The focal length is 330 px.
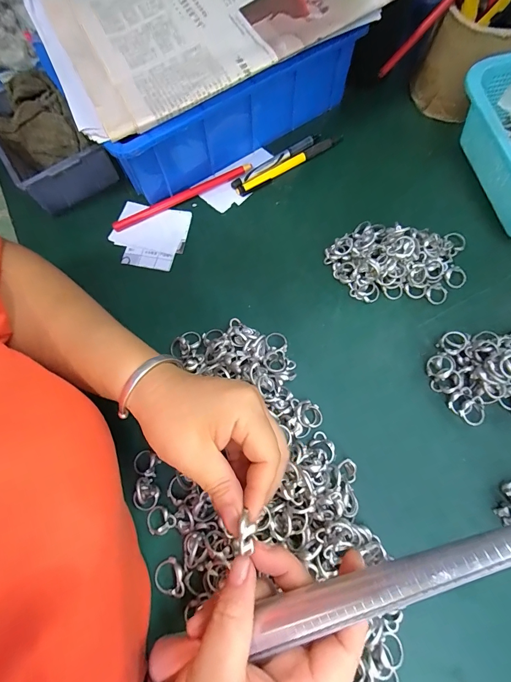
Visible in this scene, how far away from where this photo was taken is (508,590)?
0.26 metres

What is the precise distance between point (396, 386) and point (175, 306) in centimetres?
22.7

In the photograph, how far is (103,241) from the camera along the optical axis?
0.37m

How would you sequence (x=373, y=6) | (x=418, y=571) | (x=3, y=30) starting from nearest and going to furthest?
1. (x=418, y=571)
2. (x=373, y=6)
3. (x=3, y=30)

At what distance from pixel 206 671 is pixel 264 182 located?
1.325 ft

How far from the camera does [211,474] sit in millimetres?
201

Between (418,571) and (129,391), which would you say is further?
(129,391)

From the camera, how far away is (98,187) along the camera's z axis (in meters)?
0.38

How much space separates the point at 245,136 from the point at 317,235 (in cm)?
13.5

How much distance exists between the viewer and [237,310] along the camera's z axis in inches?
13.15

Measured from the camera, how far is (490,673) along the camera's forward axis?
0.24 m

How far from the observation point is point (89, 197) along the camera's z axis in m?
0.38

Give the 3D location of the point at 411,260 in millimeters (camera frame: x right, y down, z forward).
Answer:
(148, -76, 316)

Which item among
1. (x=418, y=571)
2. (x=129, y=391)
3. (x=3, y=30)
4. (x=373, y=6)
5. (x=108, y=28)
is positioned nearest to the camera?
(x=418, y=571)

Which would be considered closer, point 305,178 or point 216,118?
point 216,118

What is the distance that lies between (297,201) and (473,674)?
1.419 ft

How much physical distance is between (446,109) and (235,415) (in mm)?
425

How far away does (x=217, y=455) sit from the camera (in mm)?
203

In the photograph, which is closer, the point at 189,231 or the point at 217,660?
the point at 217,660

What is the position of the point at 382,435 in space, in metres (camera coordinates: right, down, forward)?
(0.114, 0.085, 0.299)

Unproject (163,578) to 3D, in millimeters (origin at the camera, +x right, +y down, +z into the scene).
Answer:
(-73, 187, 262)

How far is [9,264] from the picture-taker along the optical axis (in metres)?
0.25

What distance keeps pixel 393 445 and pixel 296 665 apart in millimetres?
179
